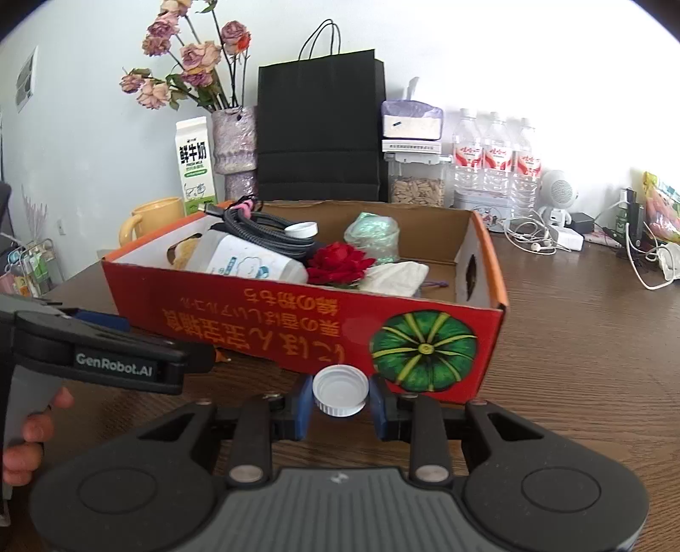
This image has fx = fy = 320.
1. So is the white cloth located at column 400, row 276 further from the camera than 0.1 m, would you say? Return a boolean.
True
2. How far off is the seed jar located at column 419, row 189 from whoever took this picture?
52.6 cm
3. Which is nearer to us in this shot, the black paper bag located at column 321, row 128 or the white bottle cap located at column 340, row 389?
The white bottle cap
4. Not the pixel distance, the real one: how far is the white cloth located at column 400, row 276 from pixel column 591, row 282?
30.6 cm
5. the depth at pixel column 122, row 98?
69.8 cm
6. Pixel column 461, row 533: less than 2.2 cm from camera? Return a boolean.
False
